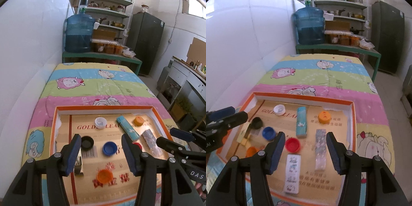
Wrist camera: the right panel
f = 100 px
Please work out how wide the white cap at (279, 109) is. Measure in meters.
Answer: I'd put it at 0.031 m.
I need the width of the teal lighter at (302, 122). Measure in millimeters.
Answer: Somewhere near 23 mm.
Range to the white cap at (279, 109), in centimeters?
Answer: Estimated at 25.2 cm.
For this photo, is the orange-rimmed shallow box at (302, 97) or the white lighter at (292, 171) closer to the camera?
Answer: Pretty sure it's the white lighter.
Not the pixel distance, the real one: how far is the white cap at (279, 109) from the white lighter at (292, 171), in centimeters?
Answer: About 15.8 cm.
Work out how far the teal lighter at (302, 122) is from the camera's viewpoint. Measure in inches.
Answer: 8.3 in.
